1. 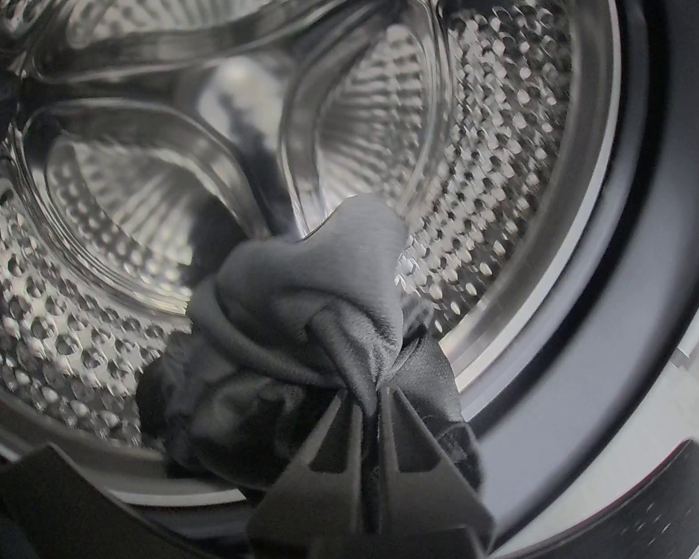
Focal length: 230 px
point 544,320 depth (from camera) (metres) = 0.100
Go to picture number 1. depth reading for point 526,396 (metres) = 0.094
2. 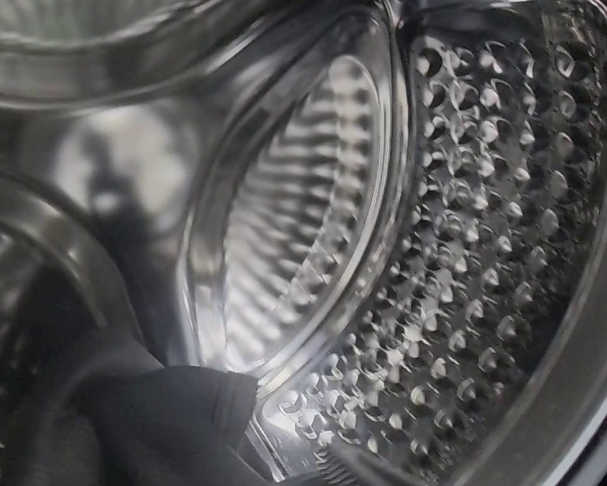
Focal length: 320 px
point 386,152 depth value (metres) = 0.307
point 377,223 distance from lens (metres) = 0.323
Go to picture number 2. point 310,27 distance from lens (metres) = 0.221
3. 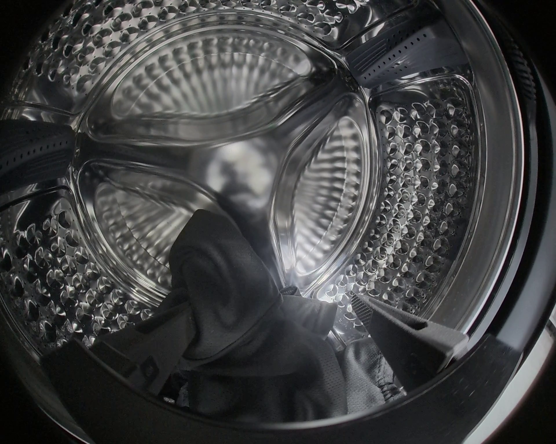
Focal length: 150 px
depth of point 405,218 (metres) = 0.196
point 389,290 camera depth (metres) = 0.188
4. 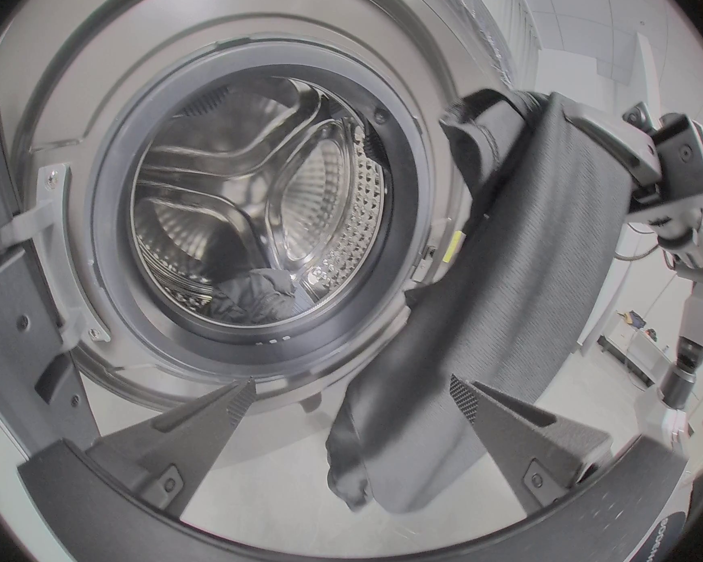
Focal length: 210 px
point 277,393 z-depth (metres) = 0.257
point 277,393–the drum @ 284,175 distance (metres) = 0.392
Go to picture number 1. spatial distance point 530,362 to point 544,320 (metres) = 0.024
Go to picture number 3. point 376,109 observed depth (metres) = 0.190
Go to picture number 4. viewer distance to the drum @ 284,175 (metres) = 0.387
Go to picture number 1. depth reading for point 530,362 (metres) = 0.100
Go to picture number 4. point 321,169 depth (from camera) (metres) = 0.446
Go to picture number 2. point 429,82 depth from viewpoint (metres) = 0.267
